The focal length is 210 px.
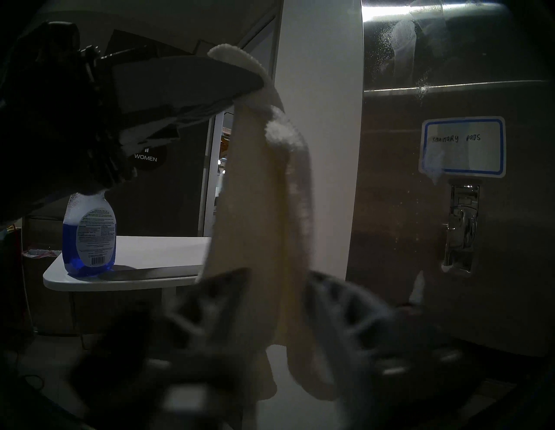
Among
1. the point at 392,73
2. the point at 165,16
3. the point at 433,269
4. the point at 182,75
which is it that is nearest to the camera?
the point at 182,75

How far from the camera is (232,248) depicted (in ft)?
0.388

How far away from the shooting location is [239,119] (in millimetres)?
125

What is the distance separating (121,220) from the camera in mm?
1397

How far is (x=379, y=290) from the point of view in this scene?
23.5 centimetres

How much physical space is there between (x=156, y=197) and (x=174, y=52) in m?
1.189

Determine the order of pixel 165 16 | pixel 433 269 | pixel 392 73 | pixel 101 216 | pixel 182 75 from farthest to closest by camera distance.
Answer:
1. pixel 165 16
2. pixel 101 216
3. pixel 392 73
4. pixel 433 269
5. pixel 182 75

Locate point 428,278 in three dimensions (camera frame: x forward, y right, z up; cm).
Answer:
(19.4, 15.6, -6.6)

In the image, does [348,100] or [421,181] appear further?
[348,100]

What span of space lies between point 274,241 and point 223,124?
1955 mm

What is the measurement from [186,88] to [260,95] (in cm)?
4.4

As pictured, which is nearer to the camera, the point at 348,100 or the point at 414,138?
the point at 414,138

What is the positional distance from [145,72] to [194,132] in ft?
5.868

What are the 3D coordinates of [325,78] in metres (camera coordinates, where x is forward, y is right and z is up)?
(0.443, 0.114, 0.301)

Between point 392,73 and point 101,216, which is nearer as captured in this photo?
point 392,73

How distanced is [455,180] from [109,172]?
273 mm

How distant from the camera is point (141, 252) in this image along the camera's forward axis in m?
0.581

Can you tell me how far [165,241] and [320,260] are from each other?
1.967 feet

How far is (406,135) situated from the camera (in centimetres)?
22.1

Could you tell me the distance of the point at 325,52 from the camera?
0.444 m

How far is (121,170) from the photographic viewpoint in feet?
0.344

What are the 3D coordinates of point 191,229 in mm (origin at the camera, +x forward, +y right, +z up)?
(1709, -680, -131)

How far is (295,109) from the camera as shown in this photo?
1.705 ft
